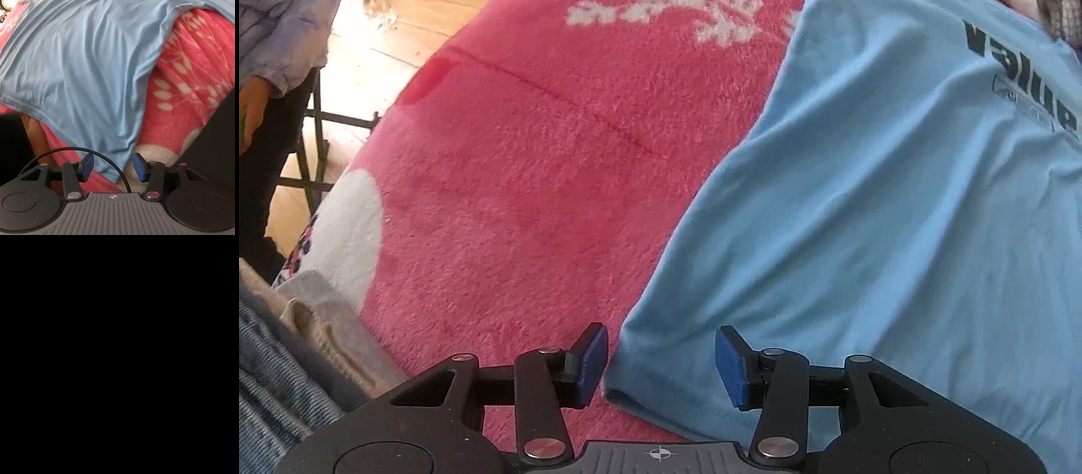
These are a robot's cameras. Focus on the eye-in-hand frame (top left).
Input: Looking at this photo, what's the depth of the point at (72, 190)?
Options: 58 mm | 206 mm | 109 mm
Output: 58 mm
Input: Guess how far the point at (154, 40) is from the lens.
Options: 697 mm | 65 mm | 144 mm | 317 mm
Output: 144 mm
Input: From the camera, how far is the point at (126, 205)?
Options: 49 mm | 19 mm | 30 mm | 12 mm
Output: 49 mm
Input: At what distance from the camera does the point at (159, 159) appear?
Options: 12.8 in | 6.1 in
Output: 6.1 in
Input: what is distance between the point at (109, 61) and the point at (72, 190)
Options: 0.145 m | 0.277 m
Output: 0.145 m
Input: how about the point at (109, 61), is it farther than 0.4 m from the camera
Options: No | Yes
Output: No
